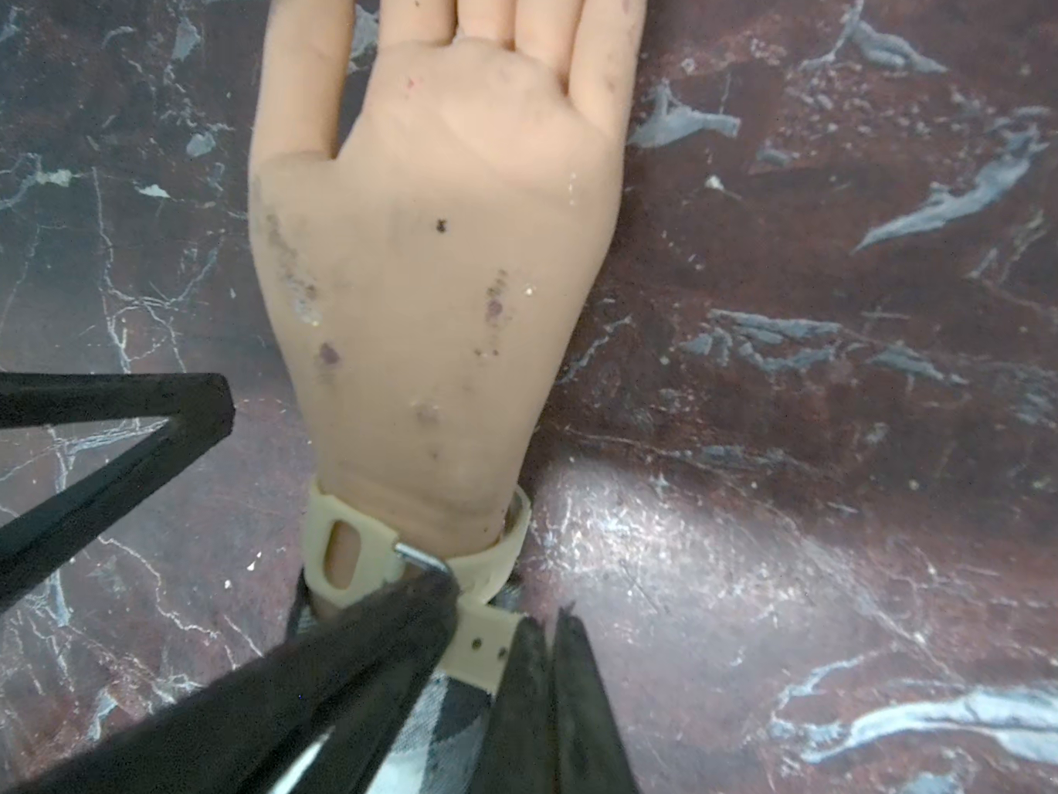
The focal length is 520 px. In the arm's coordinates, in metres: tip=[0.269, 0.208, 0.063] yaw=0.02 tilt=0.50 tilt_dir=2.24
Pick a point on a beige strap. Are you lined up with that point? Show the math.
Beige strap: pixel (473, 661)
Spot straight below the gripper: (609, 527)
Error right in the image ~ -0.017 m
Error up in the image ~ -0.010 m
Image right, in the arm's axes = (cos(yaw), sin(yaw)) = (cos(0.02), sin(0.02)) = (1.000, 0.020)
Image up, in the arm's axes = (-sin(yaw), cos(yaw)) = (-0.020, 1.000)
Move = error right * image right + error up * image up = -0.017 * (1.000, 0.020) + (-0.010) * (-0.020, 1.000) = (-0.017, -0.010) m
New position = tip + move = (0.269, 0.208) + (-0.017, -0.010) = (0.252, 0.198) m
Length of the move = sqrt((-0.017)**2 + (-0.010)**2) = 0.01972 m
Lined up (within 0.02 m)? 0.01972 < 0.02, so yes
